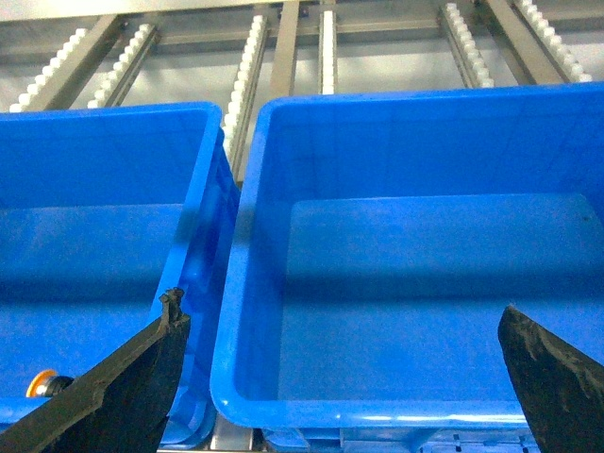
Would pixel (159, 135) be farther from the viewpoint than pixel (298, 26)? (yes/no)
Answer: no
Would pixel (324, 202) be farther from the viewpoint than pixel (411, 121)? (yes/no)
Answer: yes
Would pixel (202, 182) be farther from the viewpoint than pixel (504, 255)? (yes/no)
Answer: no
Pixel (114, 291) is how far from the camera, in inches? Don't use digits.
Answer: nineteen inches
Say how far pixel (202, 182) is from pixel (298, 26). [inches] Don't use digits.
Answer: twenty-seven inches
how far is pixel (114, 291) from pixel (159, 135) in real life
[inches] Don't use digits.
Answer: eight inches
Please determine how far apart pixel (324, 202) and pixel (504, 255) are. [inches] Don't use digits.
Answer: nine inches
